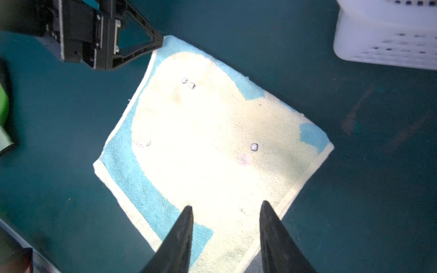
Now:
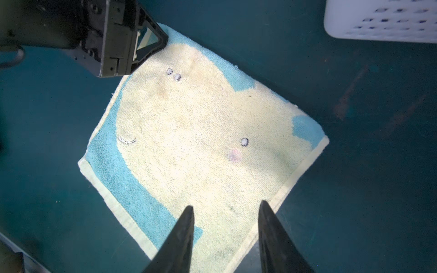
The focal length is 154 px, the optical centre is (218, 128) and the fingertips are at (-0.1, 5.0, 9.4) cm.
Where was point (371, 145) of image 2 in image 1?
[376, 159]
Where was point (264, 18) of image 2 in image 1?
[276, 38]
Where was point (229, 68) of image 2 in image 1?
[241, 79]
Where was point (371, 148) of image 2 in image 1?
[376, 163]
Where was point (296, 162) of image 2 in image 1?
[304, 166]
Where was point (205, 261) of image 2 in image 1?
[215, 262]
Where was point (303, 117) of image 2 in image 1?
[310, 124]
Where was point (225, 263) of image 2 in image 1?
[235, 264]
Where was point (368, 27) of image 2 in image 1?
[374, 53]
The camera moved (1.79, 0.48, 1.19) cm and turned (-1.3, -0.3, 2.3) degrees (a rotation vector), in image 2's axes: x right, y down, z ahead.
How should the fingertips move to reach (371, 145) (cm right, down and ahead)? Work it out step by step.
In image 1: (376, 159)
Lens distortion: small
Corrected for the turn = (376, 159) rotated by (1.3, 0.3, -2.3) degrees = (378, 149)
Parallax in x = 378 - 371 = 7 px, too small to triangulate
Estimated depth: about 14.7 cm
Right of the camera: about 14.7 cm
Down from the camera: about 1.5 cm
Offset = (right, down, depth) - fingertips = (14.7, 1.5, 14.7) - (-0.1, 5.0, 9.4) = (14.8, -3.5, 5.3) cm
Between the fingers? no
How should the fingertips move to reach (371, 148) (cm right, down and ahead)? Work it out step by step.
In image 1: (376, 163)
Lens distortion: small
Corrected for the turn = (376, 163) rotated by (1.3, 0.3, -2.3) degrees = (378, 153)
Parallax in x = 378 - 371 = 7 px, too small to triangulate
Estimated depth: about 14.7 cm
Right of the camera = (x - centre x) * depth / focal length = (371 - 218) * 14.7 / 154 = 14.6 cm
Down from the camera = (y - centre y) * depth / focal length = (148 - 128) * 14.7 / 154 = 1.9 cm
Offset = (right, down, depth) - fingertips = (14.6, 1.9, 14.7) - (-0.1, 5.0, 9.4) = (14.7, -3.1, 5.3) cm
Between the fingers? no
